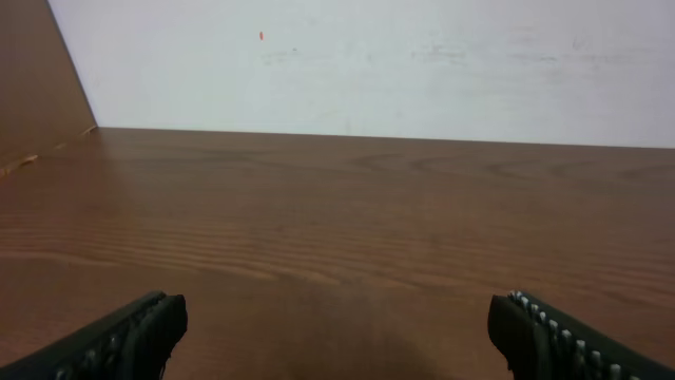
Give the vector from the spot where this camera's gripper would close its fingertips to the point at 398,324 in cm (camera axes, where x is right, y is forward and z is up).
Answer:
(4.9, 18.7, -7.7)

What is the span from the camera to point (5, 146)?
0.509 meters

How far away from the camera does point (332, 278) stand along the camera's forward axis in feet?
1.068

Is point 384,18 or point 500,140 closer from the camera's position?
point 384,18

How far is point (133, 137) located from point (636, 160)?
2.777 ft

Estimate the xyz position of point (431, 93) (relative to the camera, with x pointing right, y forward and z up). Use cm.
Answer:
(15.1, 56.4, 16.0)

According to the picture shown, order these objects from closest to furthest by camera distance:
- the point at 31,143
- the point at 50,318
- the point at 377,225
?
the point at 50,318 → the point at 377,225 → the point at 31,143

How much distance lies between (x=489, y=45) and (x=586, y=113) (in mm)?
204

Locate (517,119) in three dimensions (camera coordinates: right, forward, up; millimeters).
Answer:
(297, 572, 119)

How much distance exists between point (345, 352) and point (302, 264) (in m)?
0.103

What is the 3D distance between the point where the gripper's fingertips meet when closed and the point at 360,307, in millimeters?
213

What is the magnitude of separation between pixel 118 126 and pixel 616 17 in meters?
0.845

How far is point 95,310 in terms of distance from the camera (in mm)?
293

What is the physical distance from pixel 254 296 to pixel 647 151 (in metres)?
0.657

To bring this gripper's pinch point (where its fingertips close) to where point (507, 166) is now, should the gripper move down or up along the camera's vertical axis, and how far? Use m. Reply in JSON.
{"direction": "up", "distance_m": 0.071}

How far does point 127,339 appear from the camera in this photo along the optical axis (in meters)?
0.069

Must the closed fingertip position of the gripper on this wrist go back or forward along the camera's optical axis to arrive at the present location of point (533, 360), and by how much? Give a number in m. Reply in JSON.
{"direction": "back", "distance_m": 0.020}

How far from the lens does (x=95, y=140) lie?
60.9 centimetres

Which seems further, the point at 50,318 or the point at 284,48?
the point at 284,48

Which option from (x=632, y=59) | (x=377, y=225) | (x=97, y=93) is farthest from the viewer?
(x=97, y=93)

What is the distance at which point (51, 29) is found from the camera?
56.2 centimetres

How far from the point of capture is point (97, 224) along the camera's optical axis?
0.399 meters

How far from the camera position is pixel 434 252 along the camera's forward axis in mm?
356

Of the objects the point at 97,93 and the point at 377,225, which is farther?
the point at 97,93

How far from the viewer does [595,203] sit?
1.418 feet

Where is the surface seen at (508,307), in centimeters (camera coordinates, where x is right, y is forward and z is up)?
(4.2, 8.6, -2.9)

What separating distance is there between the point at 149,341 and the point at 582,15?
0.633 meters
